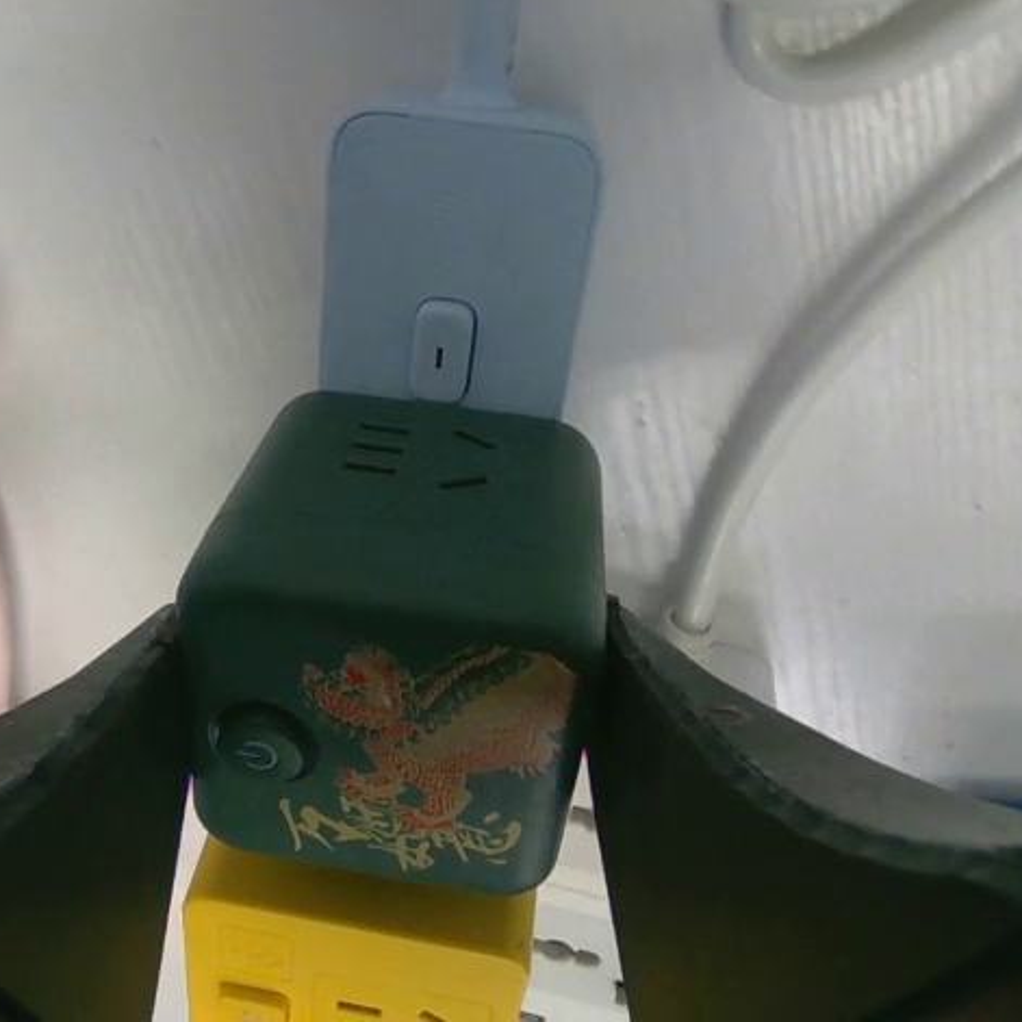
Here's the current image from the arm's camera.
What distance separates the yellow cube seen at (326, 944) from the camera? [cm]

It's about 15.4 cm away.

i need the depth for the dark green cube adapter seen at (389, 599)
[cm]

Looks like 11.7 cm.

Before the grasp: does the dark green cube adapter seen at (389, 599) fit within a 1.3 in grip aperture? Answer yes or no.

No.

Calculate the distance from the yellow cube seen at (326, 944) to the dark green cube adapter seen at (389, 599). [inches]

2.8 in

